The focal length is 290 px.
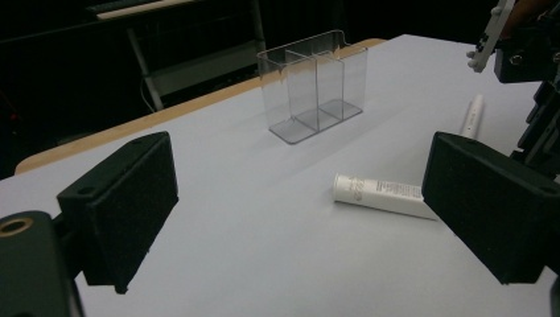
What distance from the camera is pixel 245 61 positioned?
74.88 inches

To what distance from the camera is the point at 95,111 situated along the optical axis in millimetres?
1687

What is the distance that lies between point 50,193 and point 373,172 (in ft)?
1.207

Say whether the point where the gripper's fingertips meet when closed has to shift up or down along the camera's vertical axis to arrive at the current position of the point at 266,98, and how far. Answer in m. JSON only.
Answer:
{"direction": "up", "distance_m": 0.078}

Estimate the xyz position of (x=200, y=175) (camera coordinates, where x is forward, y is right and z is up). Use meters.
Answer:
(0.330, -0.092, -0.019)

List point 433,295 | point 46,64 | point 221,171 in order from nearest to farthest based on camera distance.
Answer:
point 433,295 → point 221,171 → point 46,64

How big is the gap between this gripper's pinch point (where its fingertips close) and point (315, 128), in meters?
0.258

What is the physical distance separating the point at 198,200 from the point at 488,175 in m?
0.264

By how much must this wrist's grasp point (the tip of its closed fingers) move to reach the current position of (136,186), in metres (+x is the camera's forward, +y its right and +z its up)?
(-0.039, -0.046, -0.005)

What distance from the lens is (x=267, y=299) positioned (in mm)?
200

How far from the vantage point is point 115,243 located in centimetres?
6.6

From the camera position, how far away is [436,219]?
0.237 meters

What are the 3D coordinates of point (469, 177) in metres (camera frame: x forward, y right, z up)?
(0.077, 0.051, -0.005)

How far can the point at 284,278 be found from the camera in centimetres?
21.3

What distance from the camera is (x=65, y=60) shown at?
1523mm

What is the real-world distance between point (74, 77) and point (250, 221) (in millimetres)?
1785

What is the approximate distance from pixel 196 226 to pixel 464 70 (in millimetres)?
486

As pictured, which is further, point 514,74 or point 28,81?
point 28,81

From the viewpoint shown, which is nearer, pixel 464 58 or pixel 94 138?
pixel 94 138

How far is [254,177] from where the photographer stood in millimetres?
315

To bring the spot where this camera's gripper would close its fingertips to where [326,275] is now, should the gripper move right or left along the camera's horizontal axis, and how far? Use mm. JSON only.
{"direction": "right", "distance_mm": 25}

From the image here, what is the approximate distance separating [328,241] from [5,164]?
5.020 ft

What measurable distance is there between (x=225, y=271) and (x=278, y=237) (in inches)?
2.01

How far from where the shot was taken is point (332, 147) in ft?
1.129

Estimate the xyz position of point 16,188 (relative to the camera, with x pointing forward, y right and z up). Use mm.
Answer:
(350, -324, -36)

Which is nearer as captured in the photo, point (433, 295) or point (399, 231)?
point (433, 295)

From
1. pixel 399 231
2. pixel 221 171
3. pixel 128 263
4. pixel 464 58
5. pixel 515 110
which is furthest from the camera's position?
pixel 464 58
